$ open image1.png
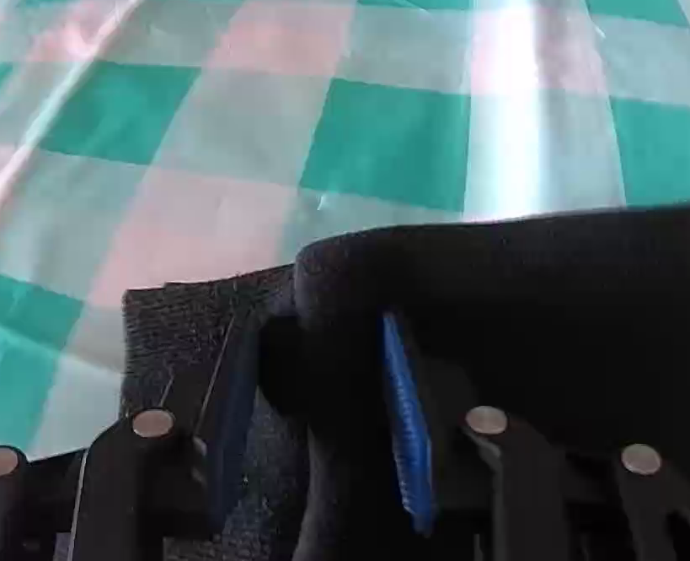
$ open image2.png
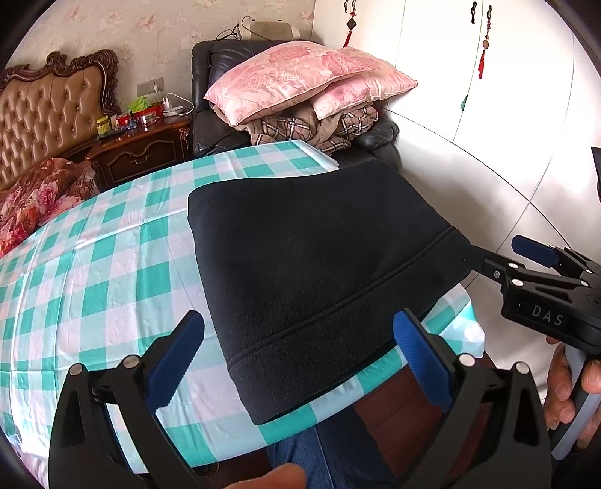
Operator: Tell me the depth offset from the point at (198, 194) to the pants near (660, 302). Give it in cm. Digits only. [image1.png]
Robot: -3.7
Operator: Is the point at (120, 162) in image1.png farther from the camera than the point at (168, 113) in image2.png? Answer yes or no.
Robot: No.
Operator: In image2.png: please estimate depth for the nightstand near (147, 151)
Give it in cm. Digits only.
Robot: 83.9
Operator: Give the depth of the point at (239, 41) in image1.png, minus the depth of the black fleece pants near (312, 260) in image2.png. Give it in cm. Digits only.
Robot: -3.4
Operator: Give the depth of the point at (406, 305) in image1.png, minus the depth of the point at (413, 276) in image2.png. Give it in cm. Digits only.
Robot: -9.0
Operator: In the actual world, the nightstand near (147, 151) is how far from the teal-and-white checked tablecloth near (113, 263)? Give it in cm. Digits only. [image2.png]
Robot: 84.7
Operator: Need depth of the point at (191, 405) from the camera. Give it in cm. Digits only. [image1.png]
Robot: 8.2
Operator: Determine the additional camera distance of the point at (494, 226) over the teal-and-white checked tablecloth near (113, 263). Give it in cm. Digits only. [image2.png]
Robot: 38.5
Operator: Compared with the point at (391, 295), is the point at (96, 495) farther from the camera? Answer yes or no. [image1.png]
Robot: No.
